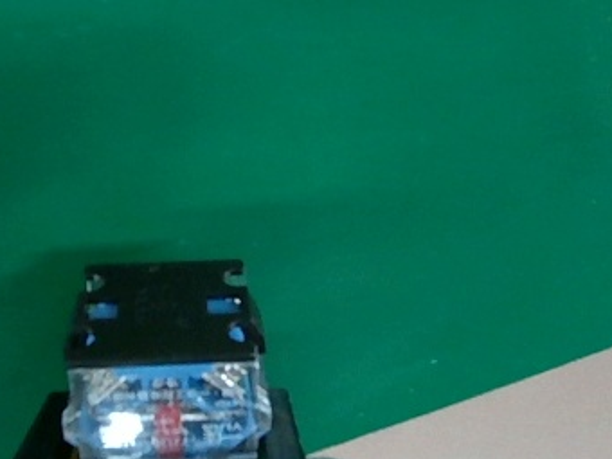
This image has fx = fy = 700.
Please compare point [485, 290] and point [92, 294] and say which is nearer to the camera. Tell me briefly. Point [92, 294], it seems.
Can you measure the orange-capped button at [166, 396] to point [170, 128]? No need to be exact. Tell me briefly. The distance is about 63 mm.
How far does the camera sit from the orange-capped button at [166, 396]? No need to be exact. Tell me briefly. It's roughly 128 mm from the lens.
Is point [508, 17] nearer the camera than point [195, 380], or is it the reverse? Tell me briefly. Pretty sure it's point [195, 380].
Point [170, 128] and point [436, 432]: which is further from the camera? Tell me briefly. Point [436, 432], I'd say.
What's the distance from my viewpoint to point [6, 20]? No need to be exact. Tell me briefly. I'd say 138 mm.
